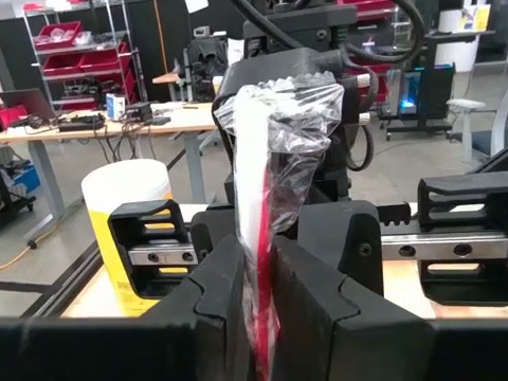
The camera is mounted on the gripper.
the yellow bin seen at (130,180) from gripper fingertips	0.334 meters
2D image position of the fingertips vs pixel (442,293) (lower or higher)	higher
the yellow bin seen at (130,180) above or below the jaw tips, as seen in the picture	above
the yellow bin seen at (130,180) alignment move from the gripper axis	left: 0.127 meters / down: 0.072 meters
